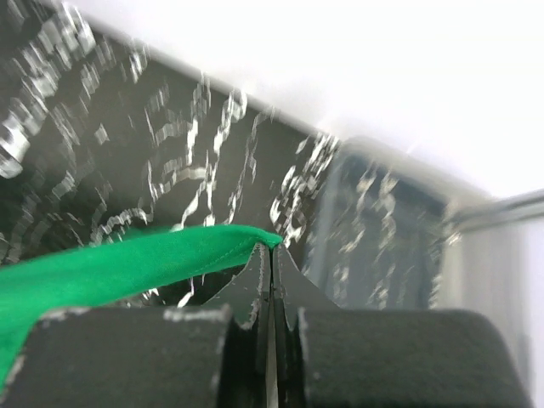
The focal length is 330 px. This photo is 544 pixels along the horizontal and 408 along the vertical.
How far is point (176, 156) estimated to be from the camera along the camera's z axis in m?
0.413

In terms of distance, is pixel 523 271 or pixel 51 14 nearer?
pixel 51 14

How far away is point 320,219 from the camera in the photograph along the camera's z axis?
46.1 centimetres

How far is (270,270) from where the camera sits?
11.1 cm

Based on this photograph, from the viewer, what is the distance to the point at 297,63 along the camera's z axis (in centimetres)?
37.9

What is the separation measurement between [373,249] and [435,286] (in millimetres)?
119

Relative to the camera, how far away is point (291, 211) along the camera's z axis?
449 millimetres

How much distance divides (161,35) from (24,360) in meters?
0.444

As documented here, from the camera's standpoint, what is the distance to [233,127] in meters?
0.450

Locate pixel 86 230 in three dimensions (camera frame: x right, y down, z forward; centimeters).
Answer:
(-20.5, 2.5, 35.8)

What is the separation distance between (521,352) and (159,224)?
0.478m

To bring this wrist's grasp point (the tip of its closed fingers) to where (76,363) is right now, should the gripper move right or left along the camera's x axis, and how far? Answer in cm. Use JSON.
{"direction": "left", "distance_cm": 1.7}

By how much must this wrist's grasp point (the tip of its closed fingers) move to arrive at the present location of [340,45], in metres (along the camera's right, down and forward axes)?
(0.068, -0.186, 0.190)

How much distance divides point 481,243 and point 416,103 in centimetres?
27.4

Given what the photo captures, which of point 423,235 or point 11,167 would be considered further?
point 423,235

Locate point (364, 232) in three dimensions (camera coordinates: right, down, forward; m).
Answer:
(0.128, 0.036, 0.481)

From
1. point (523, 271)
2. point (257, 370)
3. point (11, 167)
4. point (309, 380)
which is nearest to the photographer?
point (309, 380)

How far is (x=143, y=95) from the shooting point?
16.43 inches

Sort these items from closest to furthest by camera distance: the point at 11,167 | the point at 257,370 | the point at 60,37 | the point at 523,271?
the point at 257,370 → the point at 11,167 → the point at 60,37 → the point at 523,271

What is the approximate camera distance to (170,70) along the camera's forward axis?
0.438m

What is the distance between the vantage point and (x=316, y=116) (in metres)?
0.453

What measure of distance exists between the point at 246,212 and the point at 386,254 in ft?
0.709

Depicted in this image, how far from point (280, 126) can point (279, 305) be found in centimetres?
41.8

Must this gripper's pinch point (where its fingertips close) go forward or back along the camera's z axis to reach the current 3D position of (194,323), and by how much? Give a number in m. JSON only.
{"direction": "back", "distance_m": 0.116}

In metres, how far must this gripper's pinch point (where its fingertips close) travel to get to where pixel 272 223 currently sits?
0.285

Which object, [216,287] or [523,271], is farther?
[523,271]

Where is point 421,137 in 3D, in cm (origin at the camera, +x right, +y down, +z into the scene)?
(19.0, -9.2, 43.1)
